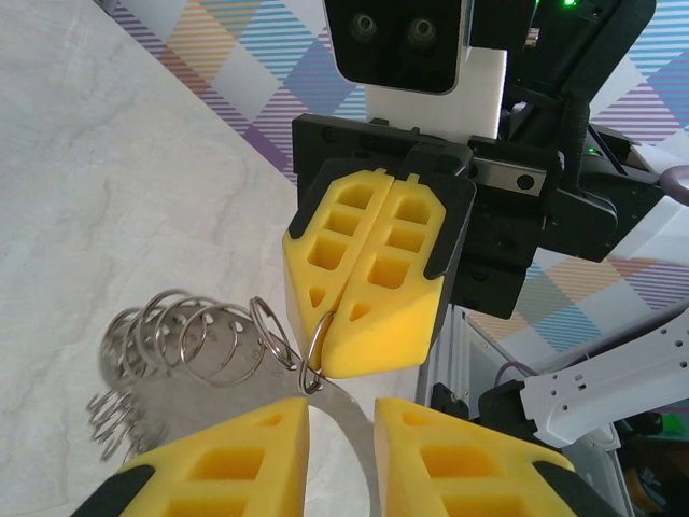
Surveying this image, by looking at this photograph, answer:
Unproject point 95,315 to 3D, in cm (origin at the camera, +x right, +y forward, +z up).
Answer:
(-20.6, 35.6, -4.7)

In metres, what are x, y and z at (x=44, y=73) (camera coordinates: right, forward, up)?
(-0.321, 0.456, 0.203)

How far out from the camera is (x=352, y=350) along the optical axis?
0.11 m

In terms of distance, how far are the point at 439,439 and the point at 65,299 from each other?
367 millimetres

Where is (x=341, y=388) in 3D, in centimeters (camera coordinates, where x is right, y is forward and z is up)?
(0.4, 47.1, -14.3)

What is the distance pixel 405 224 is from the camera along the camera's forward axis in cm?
12.7

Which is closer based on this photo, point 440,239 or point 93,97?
point 440,239

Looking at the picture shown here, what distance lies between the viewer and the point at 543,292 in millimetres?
740

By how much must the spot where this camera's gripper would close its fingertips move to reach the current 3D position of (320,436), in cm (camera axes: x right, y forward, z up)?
(-2.0, 34.5, -14.8)

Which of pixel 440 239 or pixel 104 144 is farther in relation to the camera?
pixel 104 144

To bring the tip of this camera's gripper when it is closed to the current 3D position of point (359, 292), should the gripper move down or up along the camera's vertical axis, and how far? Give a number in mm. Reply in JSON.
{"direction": "up", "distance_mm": 26}

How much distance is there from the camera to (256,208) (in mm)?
570

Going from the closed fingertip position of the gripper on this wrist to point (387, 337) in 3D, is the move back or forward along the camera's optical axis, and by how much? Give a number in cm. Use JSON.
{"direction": "forward", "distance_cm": 2.2}

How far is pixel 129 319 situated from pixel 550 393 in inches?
16.70

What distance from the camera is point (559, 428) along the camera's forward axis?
0.43m

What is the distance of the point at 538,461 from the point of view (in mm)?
64

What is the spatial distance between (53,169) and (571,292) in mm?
765

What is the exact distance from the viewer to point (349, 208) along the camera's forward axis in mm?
134

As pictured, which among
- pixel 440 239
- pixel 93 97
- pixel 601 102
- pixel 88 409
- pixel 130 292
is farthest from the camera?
pixel 601 102

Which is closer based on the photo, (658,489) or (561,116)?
(561,116)

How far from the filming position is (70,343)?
1.088 ft

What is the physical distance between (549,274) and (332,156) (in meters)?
0.66

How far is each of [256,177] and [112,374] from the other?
34.9 centimetres

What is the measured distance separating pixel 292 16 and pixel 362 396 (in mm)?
526

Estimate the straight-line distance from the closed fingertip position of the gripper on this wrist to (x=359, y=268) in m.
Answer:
0.04

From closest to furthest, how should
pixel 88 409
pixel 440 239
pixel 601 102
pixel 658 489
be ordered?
pixel 440 239 < pixel 88 409 < pixel 601 102 < pixel 658 489

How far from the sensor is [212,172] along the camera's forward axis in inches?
21.65
